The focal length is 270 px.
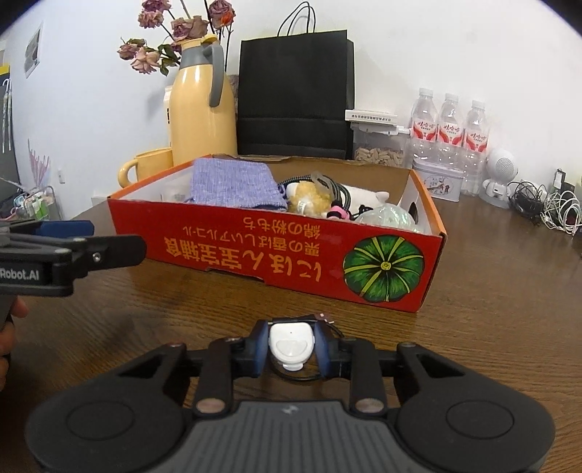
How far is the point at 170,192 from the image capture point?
0.917ft

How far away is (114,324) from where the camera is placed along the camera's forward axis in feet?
0.609

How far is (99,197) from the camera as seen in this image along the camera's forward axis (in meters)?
1.046

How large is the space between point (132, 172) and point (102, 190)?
0.930 ft

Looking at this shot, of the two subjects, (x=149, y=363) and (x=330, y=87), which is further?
(x=330, y=87)

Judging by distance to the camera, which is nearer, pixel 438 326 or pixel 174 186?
pixel 438 326

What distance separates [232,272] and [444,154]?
52.0 cm

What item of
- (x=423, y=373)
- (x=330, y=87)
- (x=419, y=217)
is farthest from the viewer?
(x=330, y=87)

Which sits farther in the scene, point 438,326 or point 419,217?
point 419,217

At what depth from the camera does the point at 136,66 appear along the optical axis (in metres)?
0.422

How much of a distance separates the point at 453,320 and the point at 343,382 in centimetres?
11.4

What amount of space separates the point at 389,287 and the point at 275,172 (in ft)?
0.945

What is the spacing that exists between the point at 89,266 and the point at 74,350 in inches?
4.29

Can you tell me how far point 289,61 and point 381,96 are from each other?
22.6 cm

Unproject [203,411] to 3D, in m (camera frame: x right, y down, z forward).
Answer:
(-0.020, 0.034, 0.053)

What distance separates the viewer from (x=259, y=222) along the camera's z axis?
7.81 inches

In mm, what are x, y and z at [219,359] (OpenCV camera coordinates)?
(-22, 30, 79)

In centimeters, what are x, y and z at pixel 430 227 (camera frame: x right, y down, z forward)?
(10.9, -2.7, 19.2)

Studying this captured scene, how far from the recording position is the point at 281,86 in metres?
0.490

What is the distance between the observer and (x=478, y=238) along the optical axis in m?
0.324

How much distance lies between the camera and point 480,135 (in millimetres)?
432

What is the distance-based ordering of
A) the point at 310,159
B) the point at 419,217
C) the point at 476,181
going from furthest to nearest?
the point at 476,181 → the point at 310,159 → the point at 419,217

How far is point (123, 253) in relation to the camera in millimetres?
135
